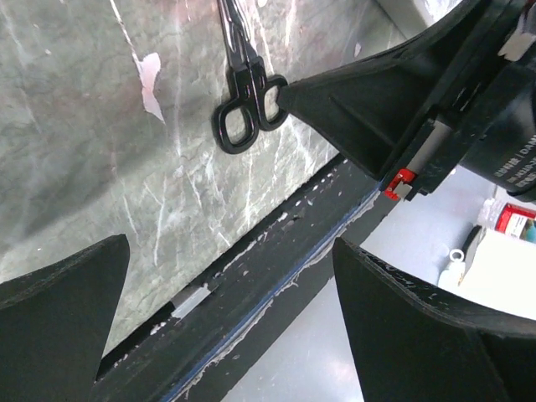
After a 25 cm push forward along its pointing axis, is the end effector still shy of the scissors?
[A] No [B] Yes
[A] No
